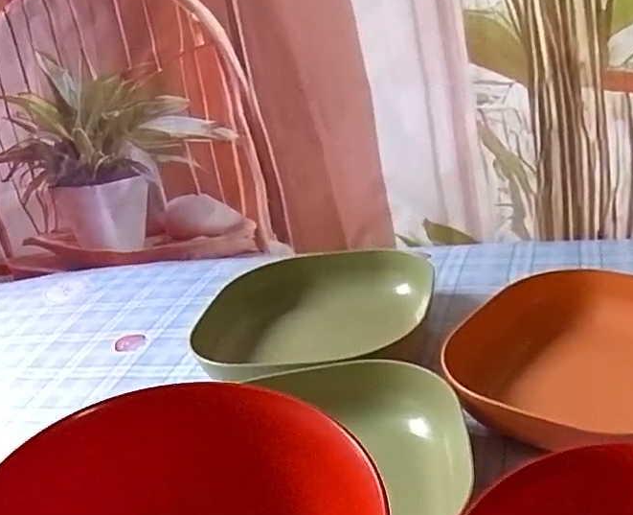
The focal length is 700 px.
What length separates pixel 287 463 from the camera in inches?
6.56

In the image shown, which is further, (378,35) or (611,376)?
(378,35)

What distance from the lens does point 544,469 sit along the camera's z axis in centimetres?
24.4

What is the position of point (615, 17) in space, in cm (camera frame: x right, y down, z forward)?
(24.1, -21.0, 53.6)

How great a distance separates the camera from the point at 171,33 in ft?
2.253

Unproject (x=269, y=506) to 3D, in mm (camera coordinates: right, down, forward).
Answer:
(-12, 61, 170)

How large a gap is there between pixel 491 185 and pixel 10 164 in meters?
0.572

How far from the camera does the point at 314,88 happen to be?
2.190ft

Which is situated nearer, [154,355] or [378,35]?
[154,355]

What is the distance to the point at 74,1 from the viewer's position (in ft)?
2.311

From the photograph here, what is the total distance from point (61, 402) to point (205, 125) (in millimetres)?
352

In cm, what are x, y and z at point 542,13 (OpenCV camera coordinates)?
(18.5, -21.3, 56.0)

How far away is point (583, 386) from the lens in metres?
0.362

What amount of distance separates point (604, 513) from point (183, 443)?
164 mm

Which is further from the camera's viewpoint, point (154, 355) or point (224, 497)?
point (154, 355)

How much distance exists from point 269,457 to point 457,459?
155 mm

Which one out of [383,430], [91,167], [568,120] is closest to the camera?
[383,430]

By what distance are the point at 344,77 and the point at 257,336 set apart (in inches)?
11.32

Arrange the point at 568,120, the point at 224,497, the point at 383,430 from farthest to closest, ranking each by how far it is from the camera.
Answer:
the point at 568,120 > the point at 383,430 > the point at 224,497

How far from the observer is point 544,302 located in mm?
417

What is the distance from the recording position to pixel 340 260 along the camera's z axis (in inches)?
20.15

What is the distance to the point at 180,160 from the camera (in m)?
0.750

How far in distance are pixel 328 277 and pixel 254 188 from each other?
0.255 m
